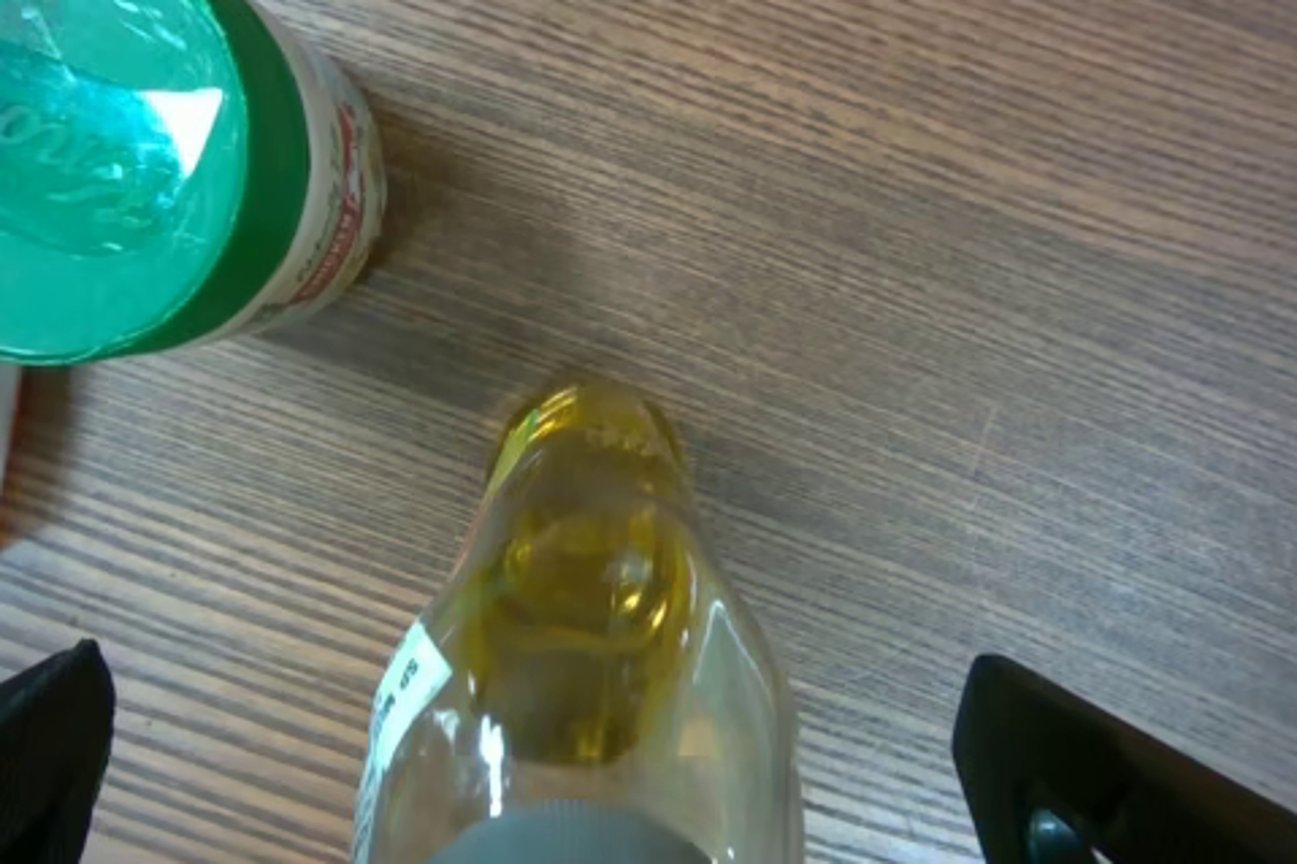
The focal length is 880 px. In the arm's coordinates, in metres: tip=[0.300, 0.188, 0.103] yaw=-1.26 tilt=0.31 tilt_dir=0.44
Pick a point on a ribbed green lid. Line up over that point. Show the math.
Ribbed green lid: at (58, 123)
Where the gripper would land: (553, 463)
Offset right in the image ≈ -0.067 m
Offset up in the image ≈ 0.065 m
Image right, in the arm's axes = (cos(yaw), sin(yaw)) = (cos(-1.26), sin(-1.26)) = (0.306, -0.952)
Image up, in the arm's axes = (-sin(yaw), cos(yaw)) = (0.952, 0.306)
Move = offset right · image right + offset up · image up = -0.067 · (0.306, -0.952) + 0.065 · (0.952, 0.306) = (0.041, 0.084) m
Goal = tip + move = (0.300, 0.188) + (0.041, 0.084) = (0.341, 0.272) m
Distance to move = √(0.041² + 0.084²) = 0.093 m
Already lined up (within 0.02 m)? 0.093 ≥ 0.02, so no
